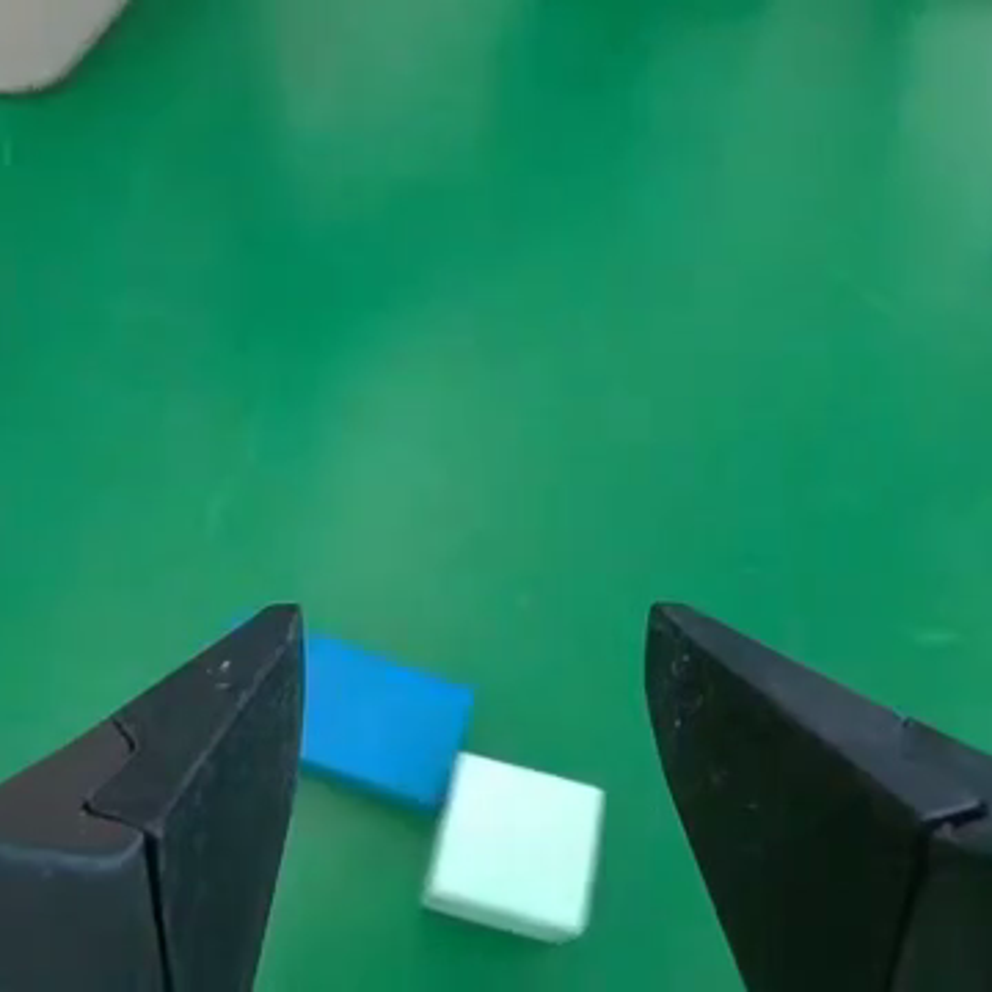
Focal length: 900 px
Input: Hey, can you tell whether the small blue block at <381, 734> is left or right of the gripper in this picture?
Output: left
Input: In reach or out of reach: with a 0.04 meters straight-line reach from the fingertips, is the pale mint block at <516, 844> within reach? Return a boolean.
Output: false
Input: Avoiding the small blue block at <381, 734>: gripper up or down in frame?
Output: up
